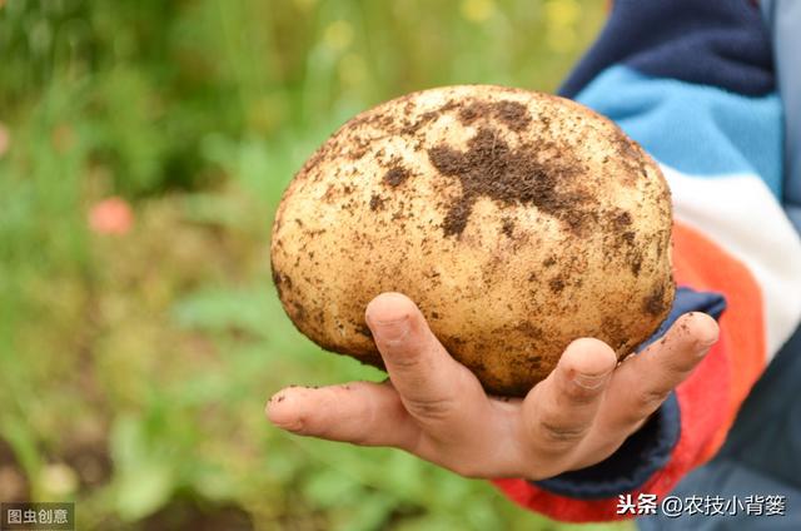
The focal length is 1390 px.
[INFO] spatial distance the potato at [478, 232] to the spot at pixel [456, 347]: 0.038 m
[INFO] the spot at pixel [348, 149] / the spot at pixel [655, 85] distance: 0.160 m
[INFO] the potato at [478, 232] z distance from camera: 0.433 m
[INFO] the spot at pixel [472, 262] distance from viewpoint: 0.432 m
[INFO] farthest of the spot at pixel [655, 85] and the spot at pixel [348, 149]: the spot at pixel [655, 85]
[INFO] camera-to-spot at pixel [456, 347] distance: 0.440 m
